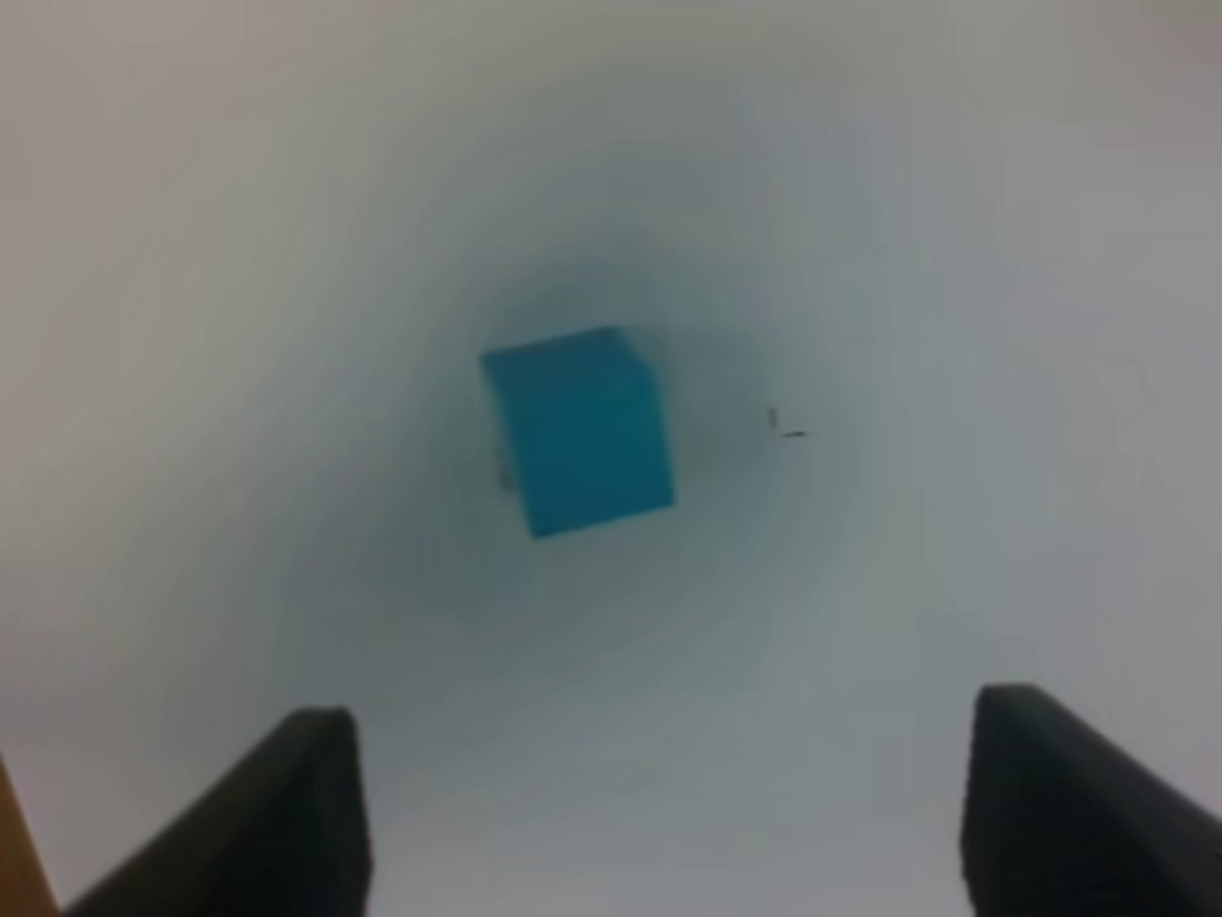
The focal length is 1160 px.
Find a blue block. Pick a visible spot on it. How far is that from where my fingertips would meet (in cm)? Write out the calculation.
Where the fingertips would meet: at (639, 749), depth ≈ 12.0 cm
Blue block: at (577, 457), depth ≈ 30.0 cm
Ahead = object depth - fingertip depth = 30.0 - 12.0 = 18.0 cm
Right of the fingertips ≈ -1.2 cm
Down from the fingertips ≈ -3.1 cm
Straight-line distance = √(ahead² + right² + down²) = √(18.0² + (-1.2)² + (-3.1)²) = 18.3 cm
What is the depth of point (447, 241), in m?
0.31
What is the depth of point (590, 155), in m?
0.31
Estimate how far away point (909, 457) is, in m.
0.38
